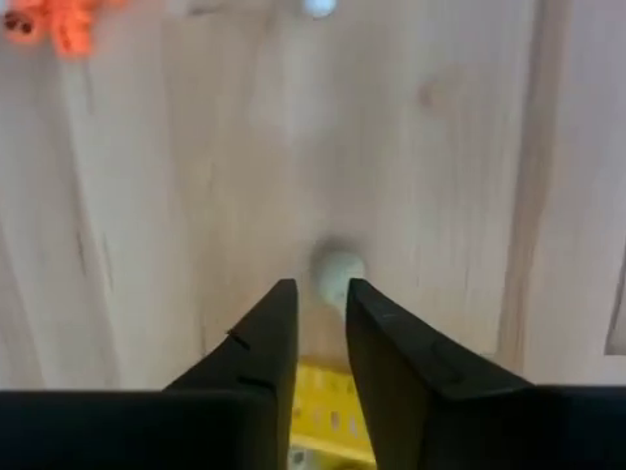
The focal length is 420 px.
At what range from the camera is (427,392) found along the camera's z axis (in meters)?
0.06

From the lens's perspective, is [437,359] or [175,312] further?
[175,312]

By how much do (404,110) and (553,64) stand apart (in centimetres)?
5.2

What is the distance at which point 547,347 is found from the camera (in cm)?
18.7

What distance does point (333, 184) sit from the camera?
0.17 metres

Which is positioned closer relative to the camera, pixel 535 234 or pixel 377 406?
pixel 377 406

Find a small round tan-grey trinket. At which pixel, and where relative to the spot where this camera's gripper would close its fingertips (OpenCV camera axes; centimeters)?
[334,273], offset (0.5, -0.2, 7.1)

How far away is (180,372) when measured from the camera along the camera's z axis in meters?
0.20

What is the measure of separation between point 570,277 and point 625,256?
0.02 meters

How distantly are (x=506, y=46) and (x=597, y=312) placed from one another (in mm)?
113

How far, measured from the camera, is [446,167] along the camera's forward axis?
0.543ft

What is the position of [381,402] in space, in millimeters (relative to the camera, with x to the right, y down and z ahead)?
(13, 32, 81)

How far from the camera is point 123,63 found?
0.16 meters

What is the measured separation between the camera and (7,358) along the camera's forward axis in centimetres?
20.9

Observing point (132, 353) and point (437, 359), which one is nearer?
point (437, 359)

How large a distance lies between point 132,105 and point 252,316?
4.82 inches

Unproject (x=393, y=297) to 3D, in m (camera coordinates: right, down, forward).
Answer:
(0.034, 0.026, 0.184)

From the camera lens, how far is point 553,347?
18.6cm
